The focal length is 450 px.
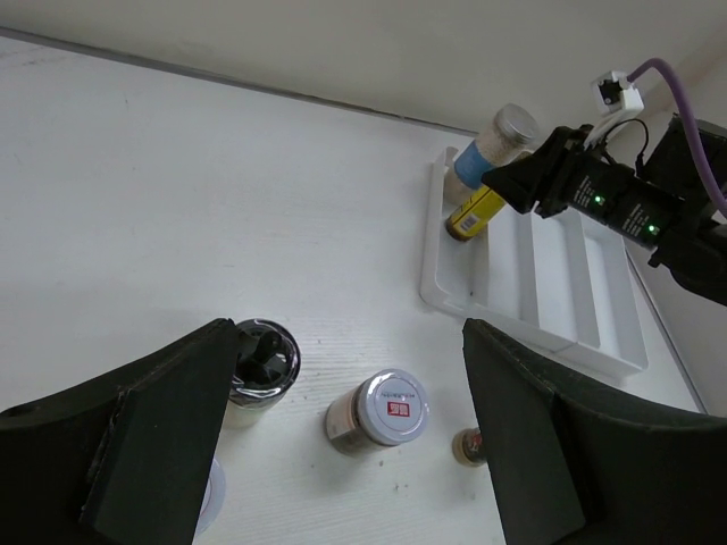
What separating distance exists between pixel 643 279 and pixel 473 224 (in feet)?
1.507

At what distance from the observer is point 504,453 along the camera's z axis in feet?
0.354

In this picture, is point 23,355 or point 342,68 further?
point 342,68

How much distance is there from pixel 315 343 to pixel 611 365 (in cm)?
42.3

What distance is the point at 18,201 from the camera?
40.2 cm

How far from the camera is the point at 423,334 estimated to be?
52.8 cm

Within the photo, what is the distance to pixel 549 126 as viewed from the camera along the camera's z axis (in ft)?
2.753

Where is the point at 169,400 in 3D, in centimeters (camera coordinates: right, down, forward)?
(-4.2, 2.6, 9.5)

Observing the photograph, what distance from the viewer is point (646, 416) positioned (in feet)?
0.224

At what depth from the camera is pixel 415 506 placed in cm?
42.7

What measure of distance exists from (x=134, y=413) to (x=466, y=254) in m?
0.572

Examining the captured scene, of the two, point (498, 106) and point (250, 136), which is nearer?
point (250, 136)

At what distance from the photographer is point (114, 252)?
41.7 centimetres

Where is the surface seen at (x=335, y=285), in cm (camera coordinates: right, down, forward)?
(-3.5, 0.7, 50.7)

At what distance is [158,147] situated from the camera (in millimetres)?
491

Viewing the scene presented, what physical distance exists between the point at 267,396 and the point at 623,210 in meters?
0.377

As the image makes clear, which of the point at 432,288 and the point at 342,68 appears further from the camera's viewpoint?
the point at 342,68

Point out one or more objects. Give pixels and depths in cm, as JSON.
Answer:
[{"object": "white tray", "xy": [545, 283], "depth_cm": 66.4}, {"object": "slim yellow bottle", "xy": [474, 214], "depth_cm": 57.6}]
